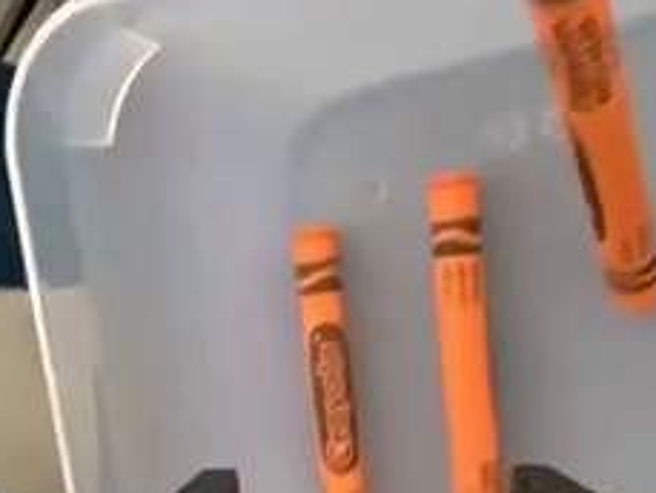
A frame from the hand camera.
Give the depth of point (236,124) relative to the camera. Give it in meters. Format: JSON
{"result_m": 0.171}
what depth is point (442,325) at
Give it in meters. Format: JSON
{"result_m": 0.166}
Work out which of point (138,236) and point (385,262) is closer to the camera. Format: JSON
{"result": "point (138,236)"}
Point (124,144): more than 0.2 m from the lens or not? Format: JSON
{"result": false}
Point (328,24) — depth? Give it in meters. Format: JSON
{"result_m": 0.141}
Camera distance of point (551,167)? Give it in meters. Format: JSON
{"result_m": 0.162}
